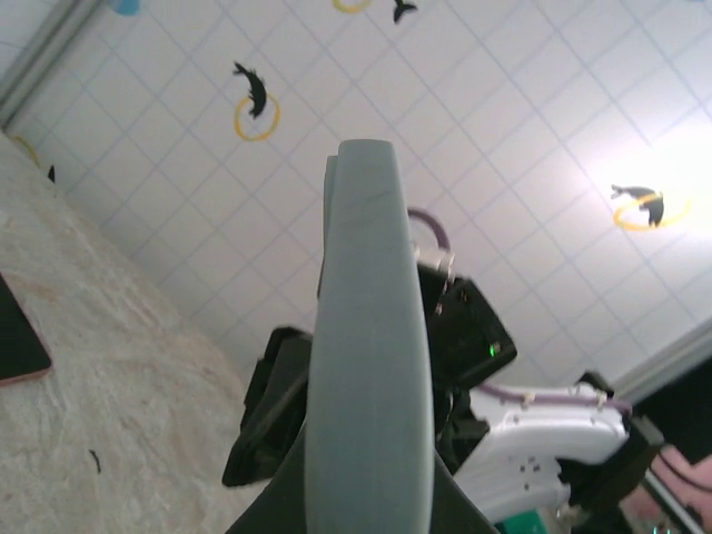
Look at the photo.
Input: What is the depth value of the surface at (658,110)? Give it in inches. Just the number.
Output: 25.3
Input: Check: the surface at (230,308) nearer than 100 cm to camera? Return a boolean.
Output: True
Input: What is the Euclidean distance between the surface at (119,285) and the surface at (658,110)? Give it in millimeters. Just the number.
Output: 834
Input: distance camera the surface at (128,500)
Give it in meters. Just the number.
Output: 0.427
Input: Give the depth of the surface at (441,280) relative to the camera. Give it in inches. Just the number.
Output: 8.3
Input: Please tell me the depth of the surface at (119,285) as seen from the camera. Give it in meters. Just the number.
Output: 0.626
